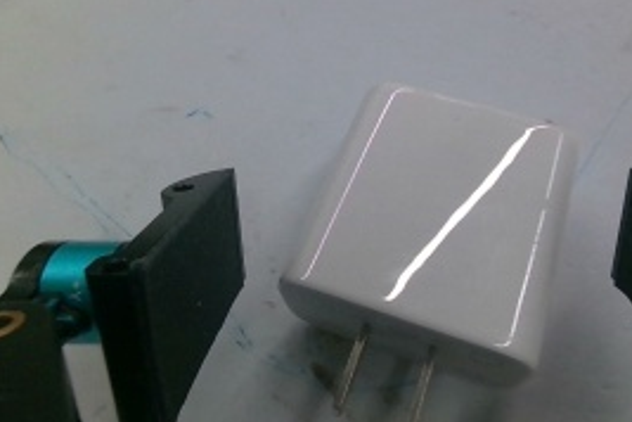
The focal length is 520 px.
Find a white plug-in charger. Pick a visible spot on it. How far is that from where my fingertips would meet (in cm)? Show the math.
Where the fingertips would meet: pixel (427, 228), depth ≈ 11.4 cm
White plug-in charger: pixel (420, 271), depth ≈ 9.4 cm
Ahead = object depth − fingertip depth = 9.4 − 11.4 = -2.0 cm
Right of the fingertips ≈ -0.3 cm
Down from the fingertips ≈ 0.7 cm
Total distance = √(ahead² + right² + down²) = √((-2.0)² + (-0.3)² + 0.7²) = 2.1 cm
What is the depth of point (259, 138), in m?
0.134
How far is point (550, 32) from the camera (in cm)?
15.4
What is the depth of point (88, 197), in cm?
12.5
